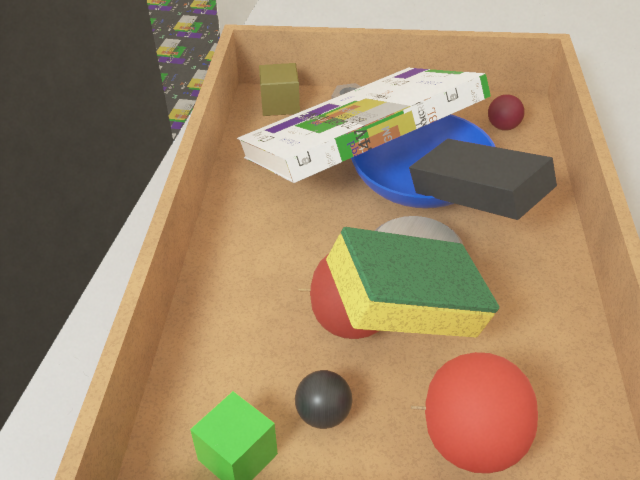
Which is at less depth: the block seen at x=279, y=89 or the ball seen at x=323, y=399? ball
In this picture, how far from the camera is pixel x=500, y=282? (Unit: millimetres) 647
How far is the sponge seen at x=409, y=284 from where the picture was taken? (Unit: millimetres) 504
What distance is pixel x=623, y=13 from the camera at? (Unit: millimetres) 1021
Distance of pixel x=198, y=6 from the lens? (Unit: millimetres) 2878
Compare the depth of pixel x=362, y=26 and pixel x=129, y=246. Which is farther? pixel x=362, y=26
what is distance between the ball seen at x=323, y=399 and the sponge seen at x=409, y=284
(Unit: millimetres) 103
